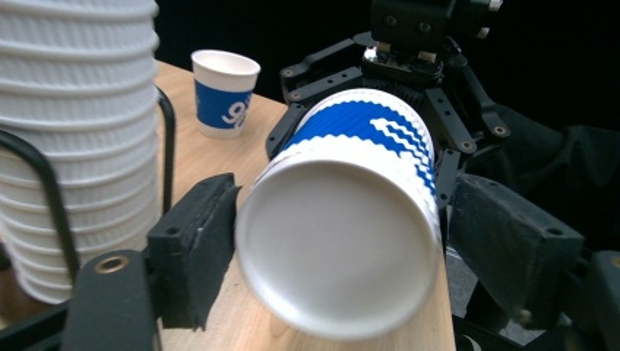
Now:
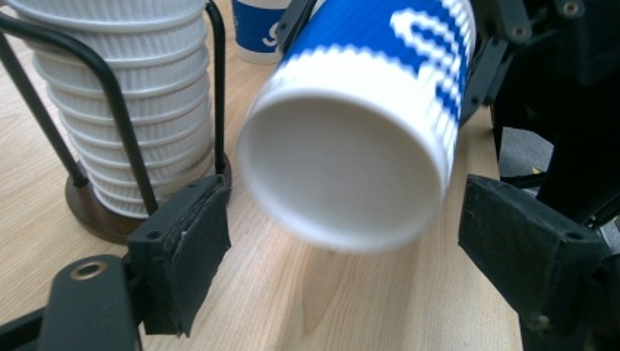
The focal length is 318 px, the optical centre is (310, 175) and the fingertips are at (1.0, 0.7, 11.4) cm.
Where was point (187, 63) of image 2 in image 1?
[133, 154]
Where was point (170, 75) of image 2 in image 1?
[114, 166]
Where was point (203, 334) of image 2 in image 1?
out of view
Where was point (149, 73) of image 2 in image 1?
[92, 166]
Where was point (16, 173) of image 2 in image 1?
out of view
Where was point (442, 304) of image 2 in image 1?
out of view
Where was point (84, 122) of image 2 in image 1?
[16, 209]
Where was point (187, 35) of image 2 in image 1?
[136, 131]
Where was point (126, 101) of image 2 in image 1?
[63, 191]
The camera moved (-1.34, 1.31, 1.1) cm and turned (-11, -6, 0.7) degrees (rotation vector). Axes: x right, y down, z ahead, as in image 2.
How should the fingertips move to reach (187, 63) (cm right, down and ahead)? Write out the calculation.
Same point in image 1: (133, 154)
Lens distortion: small
Corrected for the turn = (133, 154) rotated by (11, 6, -0.7) degrees = (169, 96)
Disparity in y = 96 - 63 = 33 px
Pixels from centre = 96 - 175 = -79 px
Depth = (focal length * move down - pixels from centre * move ahead) / disparity = (318 * 1.31 - (-79) * 1.1) / 33 = (416.58 - (-86.9)) / 33 = 503.48 / 33 = 15.3 cm
Right of the camera = (x - centre x) * depth / focal length = (187 - 310) * 15.3 / 318 = -5.9 cm
Down from the camera = (y - centre y) * depth / focal length = (63 - 175) * 15.3 / 318 = -5.4 cm
From the fingertips = (right, down, depth) - fingertips = (-5.9, -5.4, 15.3) - (1.0, 0.7, 11.4) = (-6.9, -6.1, 3.9) cm
Is that point where the fingertips would close? no
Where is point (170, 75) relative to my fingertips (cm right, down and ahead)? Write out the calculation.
Same point in image 1: (114, 166)
Lens distortion: small
Corrected for the turn = (114, 166) rotated by (11, 6, -0.7) degrees = (153, 108)
Disparity in y = 108 - 75 = 33 px
Pixels from centre = 108 - 175 = -67 px
Depth = (focal length * move down - pixels from centre * move ahead) / disparity = (318 * 1.31 - (-67) * 1.1) / 33 = (416.58 - (-73.7)) / 33 = 490.28 / 33 = 14.9 cm
Right of the camera = (x - centre x) * depth / focal length = (170 - 310) * 14.9 / 318 = -6.6 cm
Down from the camera = (y - centre y) * depth / focal length = (75 - 175) * 14.9 / 318 = -4.7 cm
From the fingertips = (right, down, depth) - fingertips = (-6.6, -4.7, 14.9) - (1.0, 0.7, 11.4) = (-7.6, -5.4, 3.5) cm
Is that point where the fingertips would close? no
